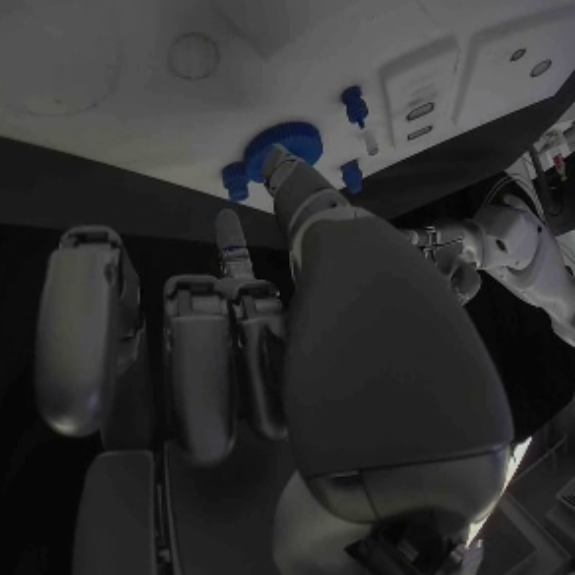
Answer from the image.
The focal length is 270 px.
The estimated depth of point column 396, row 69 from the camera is 126 mm.
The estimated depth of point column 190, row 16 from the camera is 74 mm.
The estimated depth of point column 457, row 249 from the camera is 349 mm.
